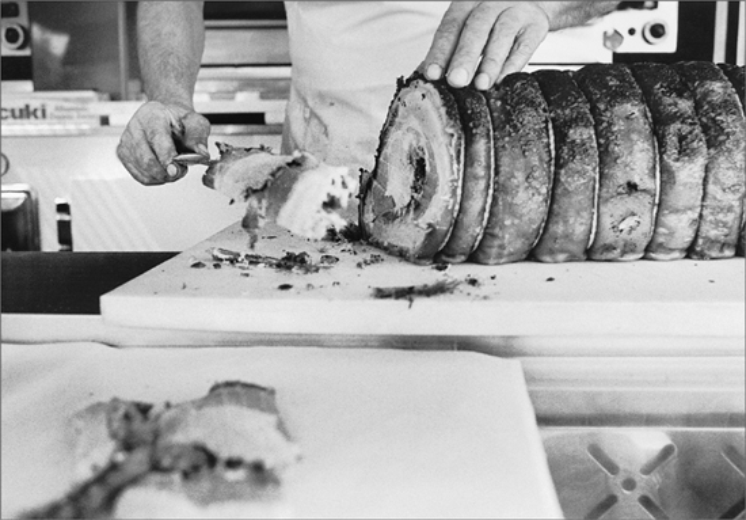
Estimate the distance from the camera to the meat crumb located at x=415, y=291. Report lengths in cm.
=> 117.1 cm
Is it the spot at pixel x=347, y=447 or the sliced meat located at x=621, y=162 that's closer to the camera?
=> the spot at pixel x=347, y=447
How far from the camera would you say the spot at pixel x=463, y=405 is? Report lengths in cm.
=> 98.8 cm
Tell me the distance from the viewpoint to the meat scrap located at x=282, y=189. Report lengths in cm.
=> 127.7 cm
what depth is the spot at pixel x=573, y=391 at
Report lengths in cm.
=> 106.9 cm
